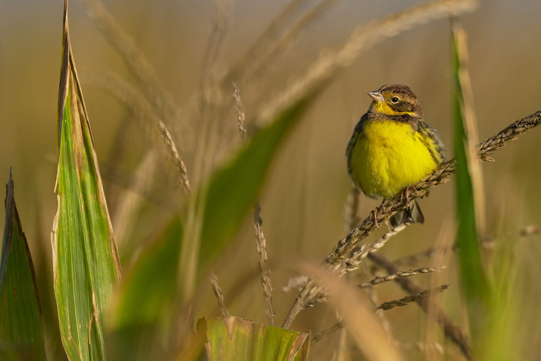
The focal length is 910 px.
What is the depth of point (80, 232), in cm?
62.6
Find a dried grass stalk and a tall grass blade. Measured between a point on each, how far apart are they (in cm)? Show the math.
Dried grass stalk: at (263, 262), depth ~ 58.7 cm
Tall grass blade: at (466, 198), depth ~ 59.4 cm
Offset in the image plane ~ 13.9 cm
Depth offset = 59.4 - 58.7 = 0.7 cm
Straight-line distance = sqrt(offset in the image plane**2 + depth offset**2) = sqrt(13.9**2 + 0.7**2) = 13.9 cm
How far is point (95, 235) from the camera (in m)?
0.63
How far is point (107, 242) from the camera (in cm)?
62.7
